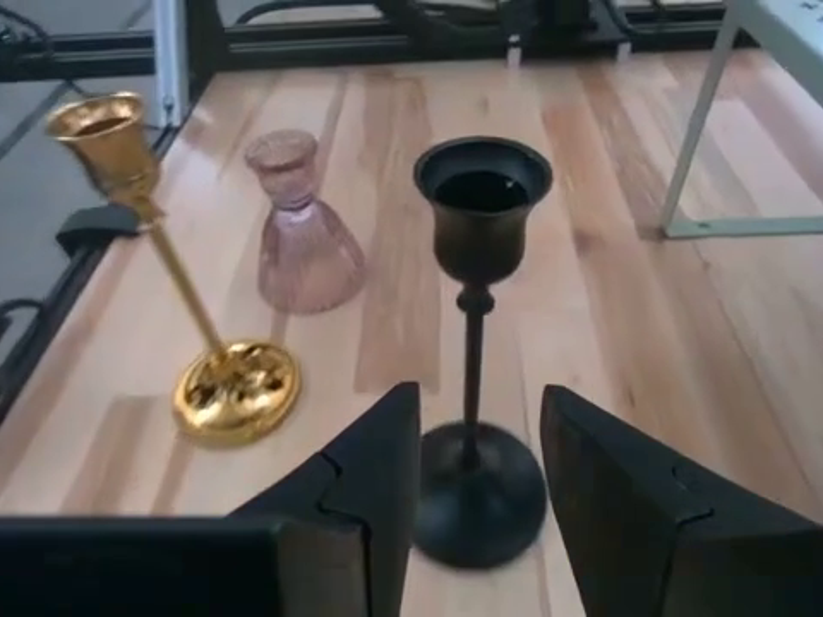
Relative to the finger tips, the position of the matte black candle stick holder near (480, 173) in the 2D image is higher.
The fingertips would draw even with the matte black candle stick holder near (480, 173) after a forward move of 46 mm.
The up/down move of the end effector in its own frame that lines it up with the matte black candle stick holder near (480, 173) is 39 mm up.
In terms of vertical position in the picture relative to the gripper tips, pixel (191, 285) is further up.
